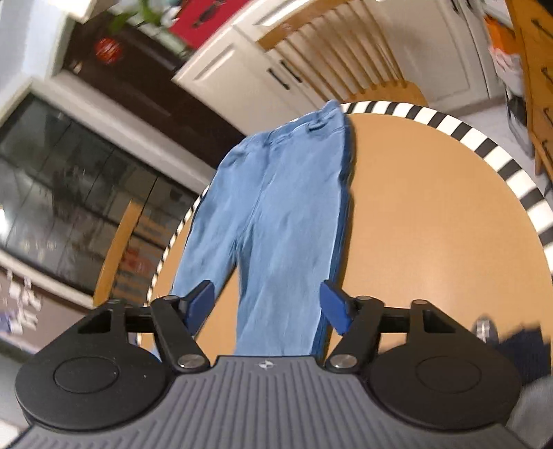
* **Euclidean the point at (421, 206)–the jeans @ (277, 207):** 22cm
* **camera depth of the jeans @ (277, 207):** 39cm
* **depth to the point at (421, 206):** 22cm
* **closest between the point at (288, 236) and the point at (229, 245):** The point at (288, 236)
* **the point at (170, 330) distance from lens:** 7cm
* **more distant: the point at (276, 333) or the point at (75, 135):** The point at (75, 135)
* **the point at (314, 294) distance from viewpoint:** 27cm
